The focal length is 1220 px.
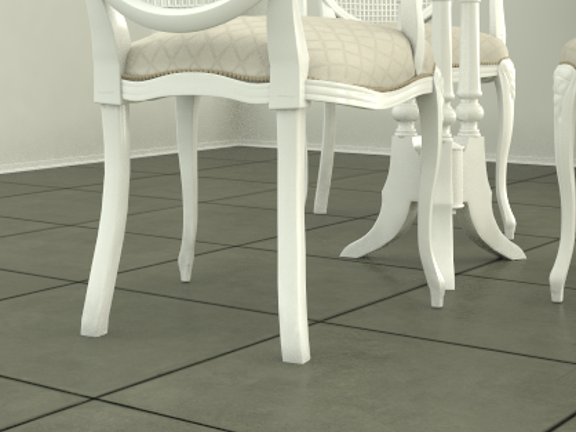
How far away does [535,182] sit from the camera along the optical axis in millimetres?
4577

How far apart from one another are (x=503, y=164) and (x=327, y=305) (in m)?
0.98

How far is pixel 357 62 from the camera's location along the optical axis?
2.07 m

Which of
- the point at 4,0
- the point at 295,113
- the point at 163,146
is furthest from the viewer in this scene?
the point at 163,146

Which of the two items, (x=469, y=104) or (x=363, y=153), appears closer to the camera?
(x=469, y=104)

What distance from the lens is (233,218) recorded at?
3.61m

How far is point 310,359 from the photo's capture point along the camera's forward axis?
2.04m

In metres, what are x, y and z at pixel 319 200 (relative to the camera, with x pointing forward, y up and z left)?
(3.72, 0.05, -0.09)

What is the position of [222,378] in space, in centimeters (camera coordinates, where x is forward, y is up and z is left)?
(192, -25, 10)

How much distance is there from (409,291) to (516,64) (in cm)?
288

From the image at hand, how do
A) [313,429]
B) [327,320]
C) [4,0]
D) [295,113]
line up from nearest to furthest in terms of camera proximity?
1. [313,429]
2. [295,113]
3. [327,320]
4. [4,0]

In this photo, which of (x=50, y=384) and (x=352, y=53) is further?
(x=352, y=53)

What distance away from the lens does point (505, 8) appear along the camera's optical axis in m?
5.25

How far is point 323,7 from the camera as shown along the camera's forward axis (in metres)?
3.65

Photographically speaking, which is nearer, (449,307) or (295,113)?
(295,113)

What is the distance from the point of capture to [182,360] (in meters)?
2.02

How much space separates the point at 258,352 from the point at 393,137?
37.1 inches

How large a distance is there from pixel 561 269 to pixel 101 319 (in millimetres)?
934

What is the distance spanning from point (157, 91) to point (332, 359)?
0.54m

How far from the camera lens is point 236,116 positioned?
609 cm

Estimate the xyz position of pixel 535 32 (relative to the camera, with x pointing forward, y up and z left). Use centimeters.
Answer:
(519, 78, -105)

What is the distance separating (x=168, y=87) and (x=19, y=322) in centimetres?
55

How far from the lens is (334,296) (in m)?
2.54
